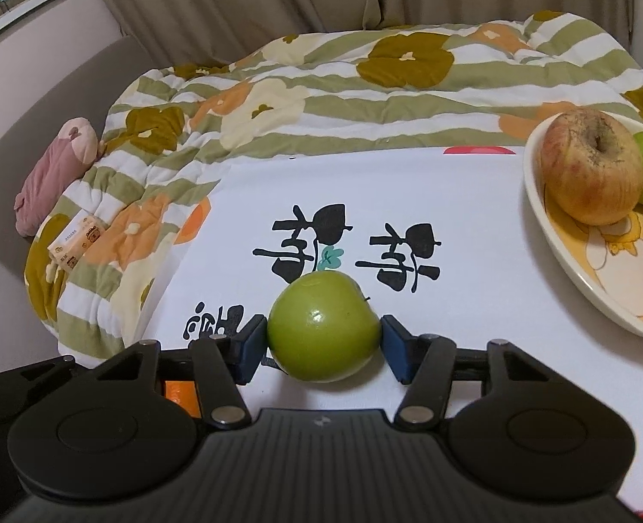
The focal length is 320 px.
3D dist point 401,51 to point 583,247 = 77.5 centimetres.
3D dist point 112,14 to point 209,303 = 170.2 centimetres.
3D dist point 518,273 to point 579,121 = 10.0 centimetres.
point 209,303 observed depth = 22.2 centimetres.
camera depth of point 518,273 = 16.4 centimetres.
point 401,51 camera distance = 69.7 centimetres.
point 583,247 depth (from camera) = 14.9 centimetres.
